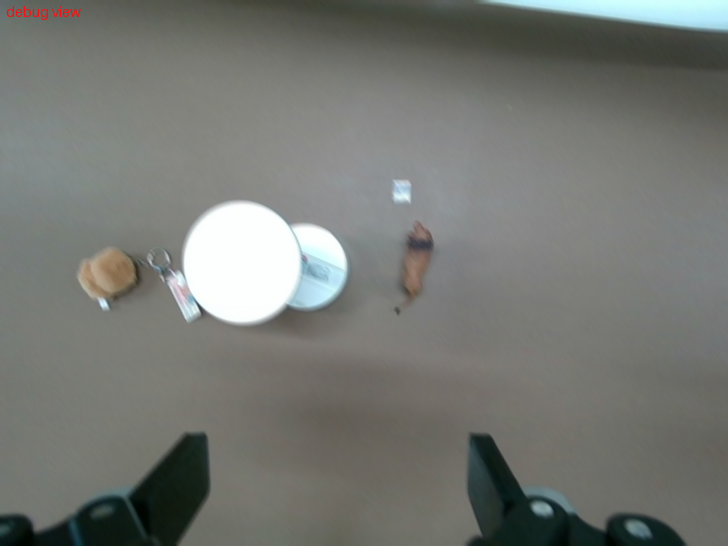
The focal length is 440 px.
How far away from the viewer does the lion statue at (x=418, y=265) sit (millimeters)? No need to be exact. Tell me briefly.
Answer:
About 591 millimeters.
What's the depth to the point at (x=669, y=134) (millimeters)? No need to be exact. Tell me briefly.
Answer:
Roughly 611 millimeters from the viewpoint.
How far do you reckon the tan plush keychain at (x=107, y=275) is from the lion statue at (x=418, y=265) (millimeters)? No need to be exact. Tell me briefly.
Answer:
434 millimeters or so.
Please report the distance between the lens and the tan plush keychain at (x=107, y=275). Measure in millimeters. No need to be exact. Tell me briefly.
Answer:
Depth: 615 millimeters.
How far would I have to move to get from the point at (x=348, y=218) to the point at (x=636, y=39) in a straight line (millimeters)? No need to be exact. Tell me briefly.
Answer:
Approximately 471 millimeters.
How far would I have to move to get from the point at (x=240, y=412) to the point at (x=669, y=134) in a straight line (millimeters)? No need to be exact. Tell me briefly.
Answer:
About 733 millimeters.
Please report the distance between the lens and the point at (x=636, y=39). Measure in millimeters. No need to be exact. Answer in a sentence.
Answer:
That's 607 millimeters.
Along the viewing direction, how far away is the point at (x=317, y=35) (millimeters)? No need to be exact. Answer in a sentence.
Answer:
It's roughly 625 millimeters from the lens.
